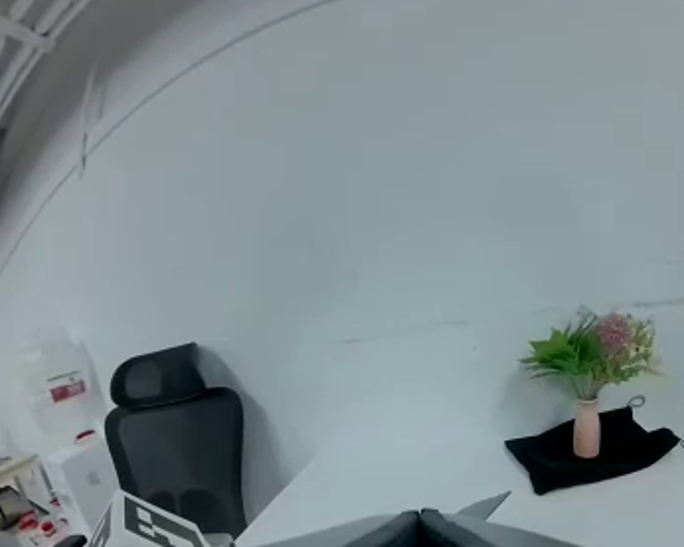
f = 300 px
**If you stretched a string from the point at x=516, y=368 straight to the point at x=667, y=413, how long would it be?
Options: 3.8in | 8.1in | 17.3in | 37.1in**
17.3in

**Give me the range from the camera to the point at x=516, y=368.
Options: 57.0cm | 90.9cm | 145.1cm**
57.0cm

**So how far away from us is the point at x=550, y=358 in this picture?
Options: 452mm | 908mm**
452mm

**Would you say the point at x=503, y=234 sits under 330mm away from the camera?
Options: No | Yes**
No

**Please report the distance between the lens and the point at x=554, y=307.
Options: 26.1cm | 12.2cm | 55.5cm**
55.5cm

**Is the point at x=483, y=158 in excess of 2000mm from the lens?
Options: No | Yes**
No

